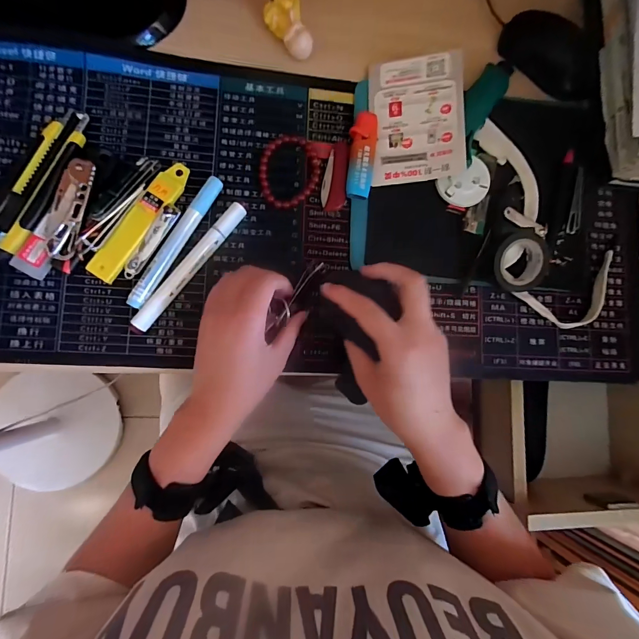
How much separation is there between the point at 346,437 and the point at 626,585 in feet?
1.877

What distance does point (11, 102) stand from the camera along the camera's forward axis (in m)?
0.327

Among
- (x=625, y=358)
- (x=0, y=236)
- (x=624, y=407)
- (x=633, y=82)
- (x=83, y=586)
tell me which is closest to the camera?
(x=83, y=586)

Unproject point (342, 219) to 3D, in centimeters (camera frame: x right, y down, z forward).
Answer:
(2.3, -9.8, 35.8)

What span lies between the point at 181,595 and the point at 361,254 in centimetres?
29.9

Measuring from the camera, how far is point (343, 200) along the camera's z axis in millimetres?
357

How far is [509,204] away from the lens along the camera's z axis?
1.191ft

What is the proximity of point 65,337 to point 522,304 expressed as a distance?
1.440 ft

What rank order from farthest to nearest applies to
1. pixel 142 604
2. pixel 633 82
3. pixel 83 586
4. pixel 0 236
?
pixel 633 82 > pixel 0 236 > pixel 83 586 > pixel 142 604

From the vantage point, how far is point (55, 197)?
1.012 ft

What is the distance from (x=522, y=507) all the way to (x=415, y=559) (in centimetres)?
21.9

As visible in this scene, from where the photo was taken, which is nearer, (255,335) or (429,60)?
(255,335)

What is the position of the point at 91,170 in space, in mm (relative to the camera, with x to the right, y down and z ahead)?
(-197, -129, 313)

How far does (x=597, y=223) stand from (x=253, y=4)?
1.388 ft

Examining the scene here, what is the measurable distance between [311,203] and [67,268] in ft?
0.740

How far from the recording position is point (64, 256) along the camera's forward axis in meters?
0.306

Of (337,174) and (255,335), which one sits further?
(337,174)

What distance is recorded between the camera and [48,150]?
31.7 centimetres

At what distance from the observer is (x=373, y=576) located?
0.817 feet

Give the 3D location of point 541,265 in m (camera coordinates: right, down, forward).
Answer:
(0.215, -0.052, 0.352)

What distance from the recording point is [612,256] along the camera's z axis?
38.6 cm

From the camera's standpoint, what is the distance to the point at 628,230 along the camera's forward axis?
398 millimetres

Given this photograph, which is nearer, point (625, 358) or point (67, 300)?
point (67, 300)
